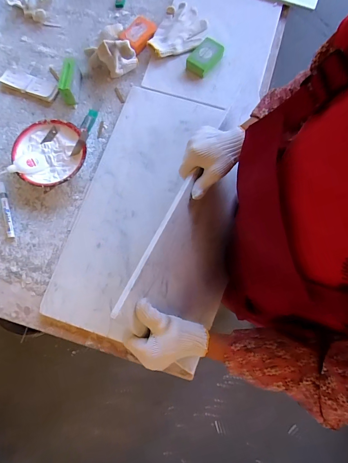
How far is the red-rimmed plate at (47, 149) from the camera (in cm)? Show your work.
Opposite edges: (11, 153), (86, 153)
True span ≈ 18.5 cm
Span in the image = 86 - 11 = 75 px
Focal length ≈ 280 px
Distance = focal length * true span / span in the image = 280 * 18.5 / 75 = 69.1 cm
